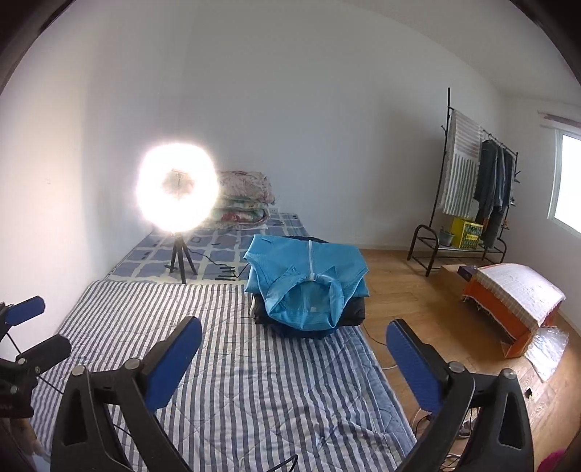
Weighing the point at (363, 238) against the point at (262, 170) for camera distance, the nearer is the point at (262, 170).
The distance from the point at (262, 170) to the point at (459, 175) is 1.82 meters.
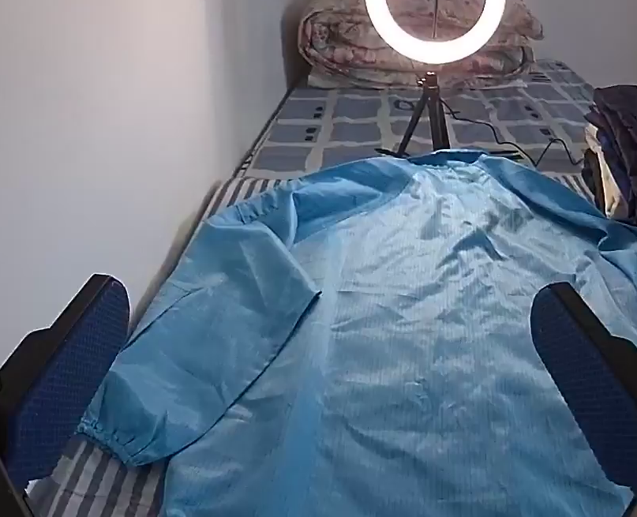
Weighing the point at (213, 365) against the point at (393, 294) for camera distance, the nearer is the point at (213, 365).
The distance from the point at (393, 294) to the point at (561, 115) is 0.92 meters.
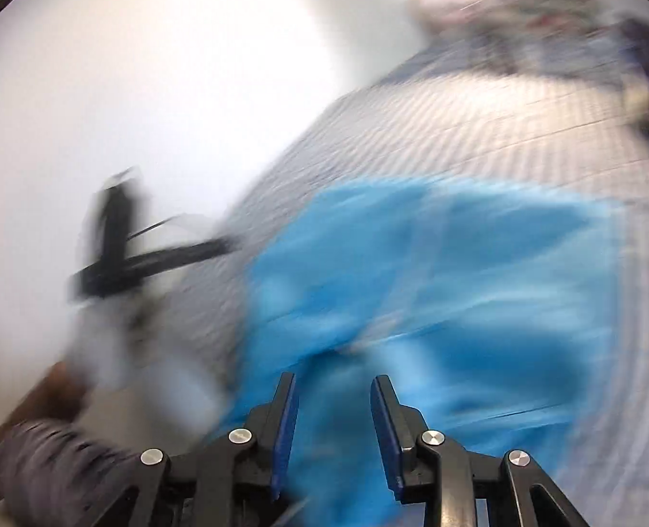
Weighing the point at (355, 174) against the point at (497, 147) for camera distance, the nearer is the point at (497, 147).
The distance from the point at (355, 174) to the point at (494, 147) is 0.22 meters.
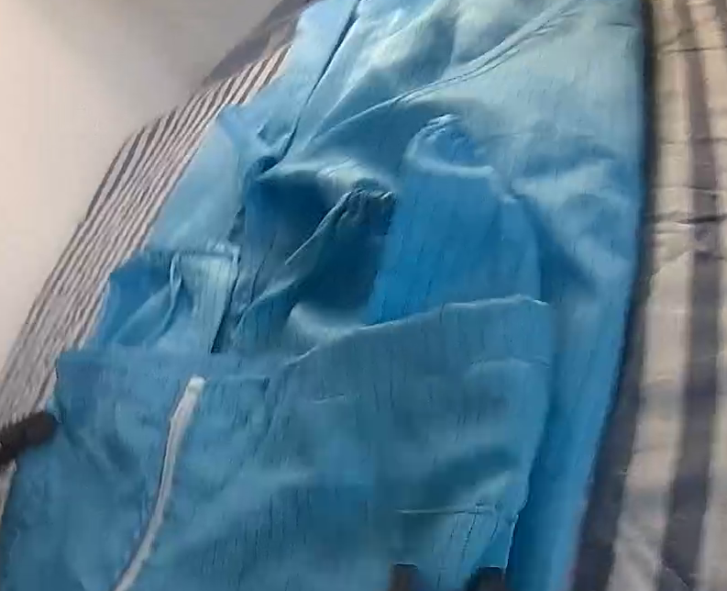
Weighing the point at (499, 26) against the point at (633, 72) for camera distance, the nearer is the point at (633, 72).
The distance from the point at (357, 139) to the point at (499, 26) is 0.10 meters.
